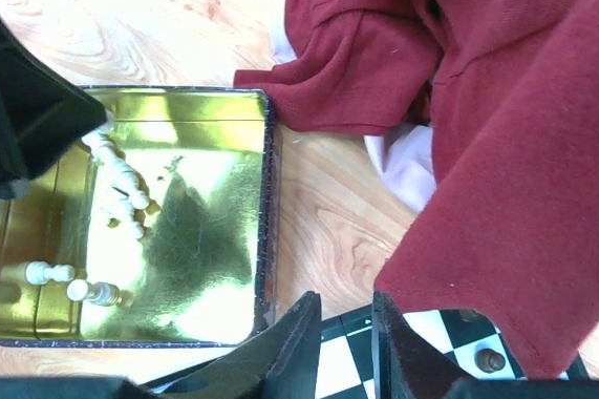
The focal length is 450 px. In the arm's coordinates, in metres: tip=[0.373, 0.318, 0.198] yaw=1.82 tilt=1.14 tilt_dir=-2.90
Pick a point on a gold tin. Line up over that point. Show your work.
Gold tin: at (193, 273)
Spot straight below the gripper: (354, 338)
Gap right in the picture ~ -0.116 m
Gap up in the picture ~ 0.046 m
Picture right, in the arm's axes = (cos(yaw), sin(yaw)) = (cos(1.82), sin(1.82)) = (-0.247, 0.969)
Picture up, in the arm's axes = (-sin(yaw), cos(yaw)) = (-0.969, -0.247)
Move = gap right * picture right + gap up * picture up = -0.116 * (-0.247, 0.969) + 0.046 * (-0.969, -0.247) = (-0.016, -0.124) m
Goal = tip + move = (0.373, 0.318) + (-0.016, -0.124) = (0.357, 0.194) m
Length of the move = sqrt((-0.016)**2 + (-0.124)**2) = 0.125 m
Lined up before moving (within 0.02 m)? 0.125 >= 0.02, so no
